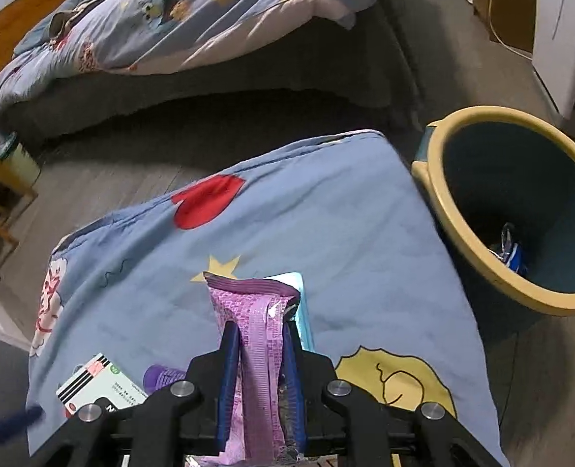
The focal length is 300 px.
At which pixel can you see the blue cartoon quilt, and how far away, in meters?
(363, 243), 0.268 meters

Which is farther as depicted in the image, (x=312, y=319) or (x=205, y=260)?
(x=205, y=260)

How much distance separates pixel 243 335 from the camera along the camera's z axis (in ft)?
0.387

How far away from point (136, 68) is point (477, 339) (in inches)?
32.52

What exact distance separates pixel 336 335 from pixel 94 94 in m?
1.078

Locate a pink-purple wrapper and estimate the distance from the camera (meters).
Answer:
(257, 351), 0.116 meters

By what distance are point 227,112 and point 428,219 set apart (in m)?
0.785

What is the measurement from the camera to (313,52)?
0.499 m

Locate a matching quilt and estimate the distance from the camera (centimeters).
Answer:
(191, 12), 47.8 centimeters

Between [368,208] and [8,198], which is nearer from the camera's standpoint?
[368,208]

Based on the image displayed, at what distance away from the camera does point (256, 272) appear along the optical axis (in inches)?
11.10

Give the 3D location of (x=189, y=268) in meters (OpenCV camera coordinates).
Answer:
(-0.101, 0.035, 0.301)

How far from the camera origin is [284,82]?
58.6 centimetres

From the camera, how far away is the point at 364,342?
220mm

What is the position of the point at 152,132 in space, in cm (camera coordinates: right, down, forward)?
(-46.6, -36.6, 95.2)

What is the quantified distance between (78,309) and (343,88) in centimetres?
59.0

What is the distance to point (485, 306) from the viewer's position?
240mm

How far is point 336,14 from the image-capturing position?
301 millimetres

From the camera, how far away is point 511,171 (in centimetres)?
33.8

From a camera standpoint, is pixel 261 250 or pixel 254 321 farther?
pixel 261 250
